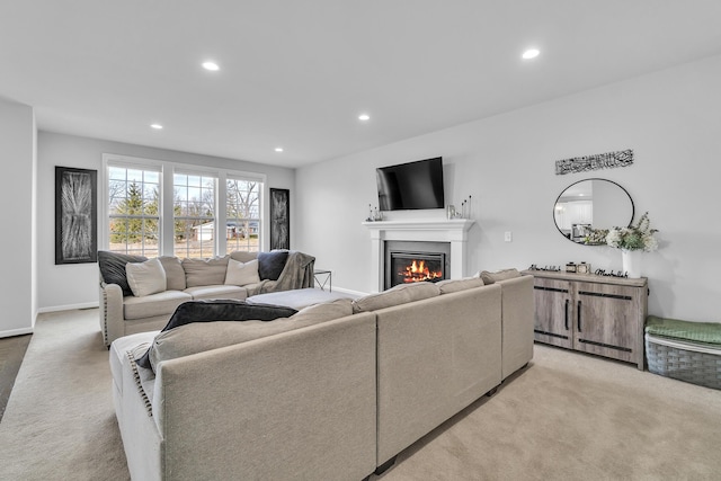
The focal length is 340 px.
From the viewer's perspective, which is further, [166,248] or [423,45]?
[166,248]

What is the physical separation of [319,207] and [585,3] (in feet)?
17.7

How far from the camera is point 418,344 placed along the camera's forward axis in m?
1.82

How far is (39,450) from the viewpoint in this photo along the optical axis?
73.2 inches

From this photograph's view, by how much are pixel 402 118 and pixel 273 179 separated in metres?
3.87

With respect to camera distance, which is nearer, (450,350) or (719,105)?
(450,350)

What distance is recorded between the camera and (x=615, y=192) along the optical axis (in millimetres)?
3352

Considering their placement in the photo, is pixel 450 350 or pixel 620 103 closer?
pixel 450 350

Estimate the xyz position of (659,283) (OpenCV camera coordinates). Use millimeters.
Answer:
(2727, 390, 3109)

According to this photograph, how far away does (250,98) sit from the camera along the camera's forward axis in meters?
3.67

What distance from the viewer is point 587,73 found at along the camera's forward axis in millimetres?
3119

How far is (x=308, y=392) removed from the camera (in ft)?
4.42

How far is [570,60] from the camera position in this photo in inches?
113

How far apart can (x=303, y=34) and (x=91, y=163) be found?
4.64 metres

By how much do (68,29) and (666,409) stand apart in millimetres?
4878

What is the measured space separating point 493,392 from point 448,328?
0.86m

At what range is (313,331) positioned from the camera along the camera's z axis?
1.38 meters

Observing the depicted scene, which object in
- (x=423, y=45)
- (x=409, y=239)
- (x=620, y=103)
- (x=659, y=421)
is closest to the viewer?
(x=659, y=421)

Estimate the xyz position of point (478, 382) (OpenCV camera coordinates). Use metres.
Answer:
(0.78, 0.94, 2.26)

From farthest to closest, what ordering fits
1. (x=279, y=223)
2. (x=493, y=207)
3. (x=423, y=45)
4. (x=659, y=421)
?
(x=279, y=223) → (x=493, y=207) → (x=423, y=45) → (x=659, y=421)

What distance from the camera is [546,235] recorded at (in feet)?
12.5

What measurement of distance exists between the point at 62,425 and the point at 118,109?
3.43 metres

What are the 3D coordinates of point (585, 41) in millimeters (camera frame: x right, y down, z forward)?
(1695, -1504, 2572)
